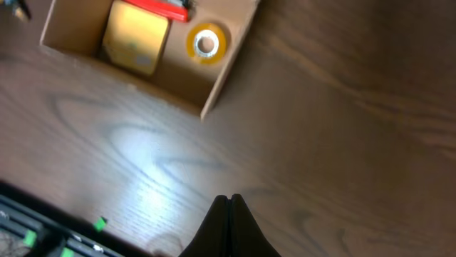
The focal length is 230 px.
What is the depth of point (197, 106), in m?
0.345
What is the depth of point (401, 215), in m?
0.367
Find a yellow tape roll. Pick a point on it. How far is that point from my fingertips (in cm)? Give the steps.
Where the fingertips would meet: at (225, 212), depth ≈ 9.5 cm
Yellow tape roll: at (208, 31), depth ≈ 31.4 cm
Forward = object depth - fingertip depth = 31.4 - 9.5 = 21.9 cm
Right of the fingertips ≈ -2.4 cm
Down from the fingertips ≈ -16.6 cm
Straight-line distance = √(forward² + right² + down²) = √(21.9² + (-2.4)² + (-16.6)²) = 27.6 cm
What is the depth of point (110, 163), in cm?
36.4
